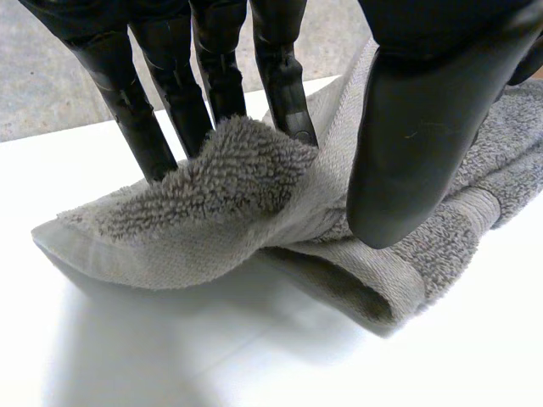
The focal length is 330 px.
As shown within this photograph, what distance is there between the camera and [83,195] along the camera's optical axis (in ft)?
1.084

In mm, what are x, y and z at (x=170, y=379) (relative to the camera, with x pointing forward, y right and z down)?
(175, -54, 92)

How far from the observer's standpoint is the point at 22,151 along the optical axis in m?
0.441

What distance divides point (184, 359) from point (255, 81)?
63.7cm

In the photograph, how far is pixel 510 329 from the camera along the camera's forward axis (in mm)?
204

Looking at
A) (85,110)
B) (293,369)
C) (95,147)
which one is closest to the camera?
(293,369)

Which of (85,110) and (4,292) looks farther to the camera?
(85,110)

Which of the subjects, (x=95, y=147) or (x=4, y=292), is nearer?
(x=4, y=292)

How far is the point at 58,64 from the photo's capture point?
49.6cm

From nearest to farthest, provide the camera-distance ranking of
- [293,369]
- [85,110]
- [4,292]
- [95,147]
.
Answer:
[293,369]
[4,292]
[95,147]
[85,110]

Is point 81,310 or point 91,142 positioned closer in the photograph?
point 81,310

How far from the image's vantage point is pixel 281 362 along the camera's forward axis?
0.184 metres

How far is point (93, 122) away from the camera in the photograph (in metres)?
0.550

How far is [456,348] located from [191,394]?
0.497 ft

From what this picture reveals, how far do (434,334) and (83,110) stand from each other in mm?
575

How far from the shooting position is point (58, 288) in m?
0.222

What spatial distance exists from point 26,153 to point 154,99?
0.756ft

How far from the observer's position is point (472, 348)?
193mm

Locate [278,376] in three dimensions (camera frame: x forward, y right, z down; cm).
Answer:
(17.7, 0.3, 9.1)

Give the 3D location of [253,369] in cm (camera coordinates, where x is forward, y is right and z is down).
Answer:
(18.0, -1.0, 8.9)

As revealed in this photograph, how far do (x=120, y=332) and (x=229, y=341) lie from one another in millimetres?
66

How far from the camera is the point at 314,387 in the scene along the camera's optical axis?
173 mm

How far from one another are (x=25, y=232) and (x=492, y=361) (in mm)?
344
